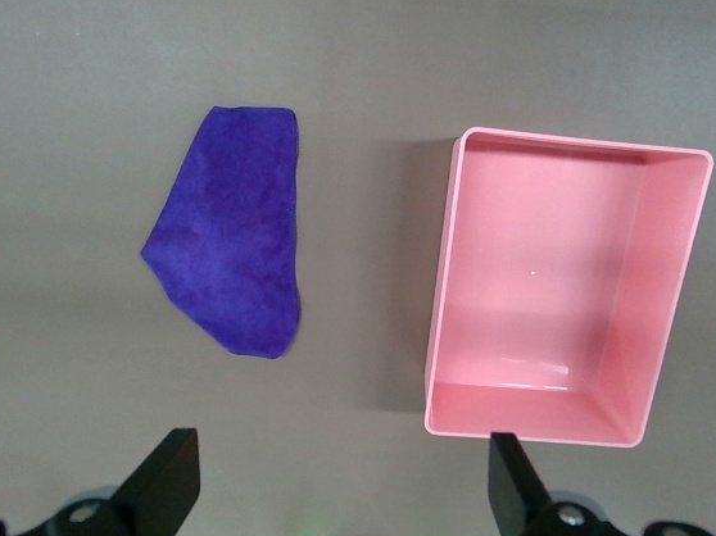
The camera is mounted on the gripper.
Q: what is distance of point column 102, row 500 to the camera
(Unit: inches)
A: 4.5 in
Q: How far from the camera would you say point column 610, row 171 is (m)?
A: 0.543 m
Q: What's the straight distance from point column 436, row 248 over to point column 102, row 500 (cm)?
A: 49.1 cm
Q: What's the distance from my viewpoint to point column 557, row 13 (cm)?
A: 50.4 cm
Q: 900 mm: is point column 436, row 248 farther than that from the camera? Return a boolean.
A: false
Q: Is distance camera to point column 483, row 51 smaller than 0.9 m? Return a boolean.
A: true
